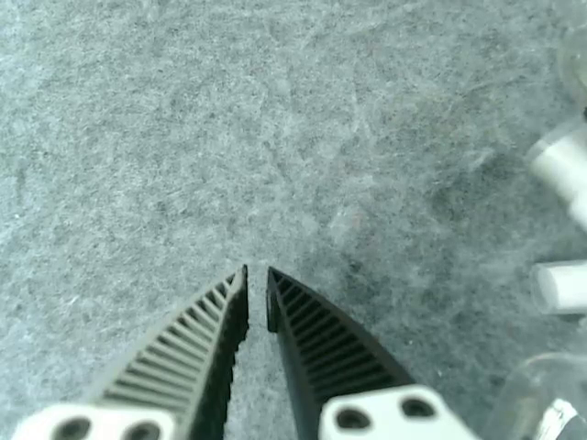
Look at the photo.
Prompt: Tell me the distance between the camera and the spot at pixel (247, 69). A rough figure will do.
Response: Roughly 0.17 m.

Prompt: I want to know how far the spot at pixel (283, 384) is from the camera. A rough figure will do.
Response: Roughly 0.14 m.

Prompt: Depth check: is the spot at pixel (112, 37) in front of the spot at pixel (375, 413) from the camera's point of view?
Response: No.

Prompt: How far away does the spot at pixel (123, 52) sit from the point where this was shot? A rough figure will do.
Response: Roughly 0.18 m.

Prompt: Using depth, how far is the spot at pixel (375, 413) from the spot at pixel (247, 69)? A rough figure will do.
Response: Roughly 0.14 m.

